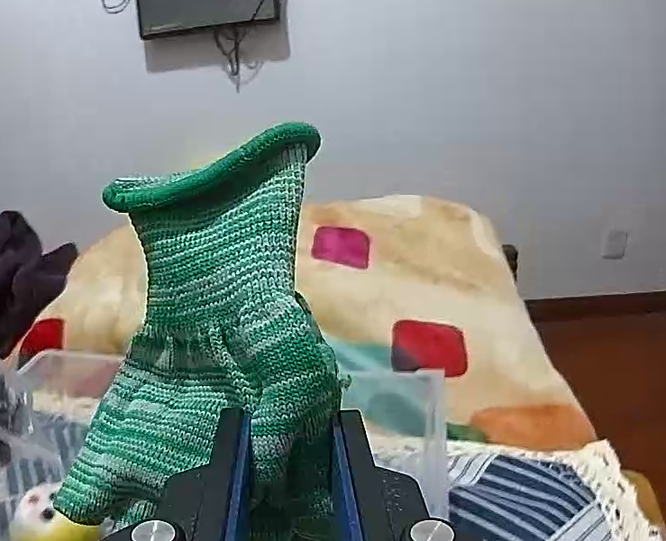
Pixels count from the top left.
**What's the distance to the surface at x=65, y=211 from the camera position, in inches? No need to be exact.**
about 64 inches

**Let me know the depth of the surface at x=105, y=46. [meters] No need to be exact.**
about 1.44 meters

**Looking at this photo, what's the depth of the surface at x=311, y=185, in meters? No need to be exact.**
about 1.60 meters

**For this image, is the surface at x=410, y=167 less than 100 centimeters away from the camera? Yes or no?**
no

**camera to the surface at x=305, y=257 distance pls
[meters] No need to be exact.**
about 0.78 meters

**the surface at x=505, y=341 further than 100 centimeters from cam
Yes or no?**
no

